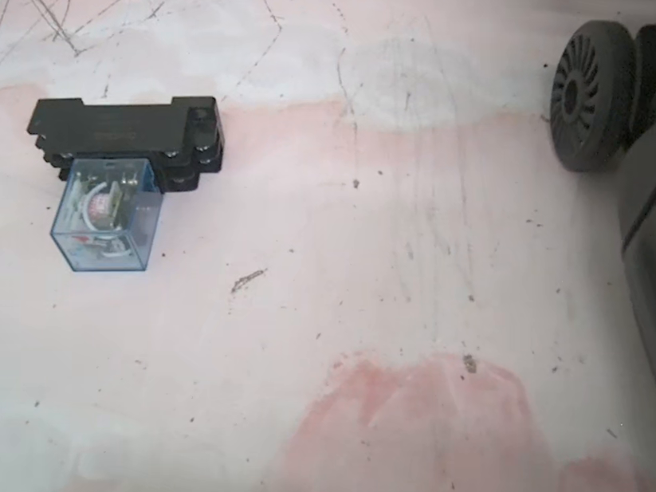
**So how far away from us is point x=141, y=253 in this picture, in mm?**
approximately 198 millimetres

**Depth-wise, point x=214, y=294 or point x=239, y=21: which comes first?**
point x=214, y=294

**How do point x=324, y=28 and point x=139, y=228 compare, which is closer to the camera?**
point x=139, y=228

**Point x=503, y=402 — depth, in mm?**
approximately 166 millimetres

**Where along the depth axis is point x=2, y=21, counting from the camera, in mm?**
approximately 317 millimetres

